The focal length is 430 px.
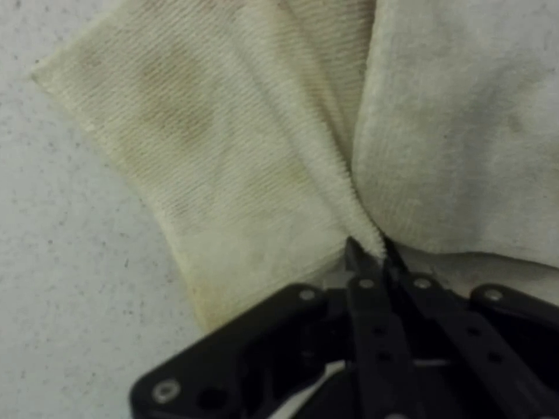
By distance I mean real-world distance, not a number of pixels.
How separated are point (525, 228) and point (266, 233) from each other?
0.346 ft

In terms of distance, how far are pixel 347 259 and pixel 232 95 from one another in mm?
77

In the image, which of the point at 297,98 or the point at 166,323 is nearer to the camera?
the point at 297,98

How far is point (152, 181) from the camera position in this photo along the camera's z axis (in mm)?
176

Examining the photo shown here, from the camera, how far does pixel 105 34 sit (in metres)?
0.162

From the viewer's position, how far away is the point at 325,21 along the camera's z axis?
15.7cm

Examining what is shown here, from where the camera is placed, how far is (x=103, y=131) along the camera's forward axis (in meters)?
0.171

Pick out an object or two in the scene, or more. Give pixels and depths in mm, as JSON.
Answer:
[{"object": "speckled countertop", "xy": [29, 261], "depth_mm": 204}, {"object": "towel", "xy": [257, 151], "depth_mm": 170}]

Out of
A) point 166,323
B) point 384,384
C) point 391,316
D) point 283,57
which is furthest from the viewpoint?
point 166,323

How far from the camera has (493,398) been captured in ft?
0.251

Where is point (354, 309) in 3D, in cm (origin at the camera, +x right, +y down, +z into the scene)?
(1.9, 2.6, 10.9)

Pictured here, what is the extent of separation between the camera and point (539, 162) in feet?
0.539

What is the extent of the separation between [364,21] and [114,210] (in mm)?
131

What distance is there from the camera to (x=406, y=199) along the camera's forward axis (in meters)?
0.168

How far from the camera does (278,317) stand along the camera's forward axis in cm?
11.0

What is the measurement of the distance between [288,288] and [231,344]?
2.8 centimetres

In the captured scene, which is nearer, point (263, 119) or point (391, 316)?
point (391, 316)

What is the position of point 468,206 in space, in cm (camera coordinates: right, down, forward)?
(7.6, -0.1, 17.0)
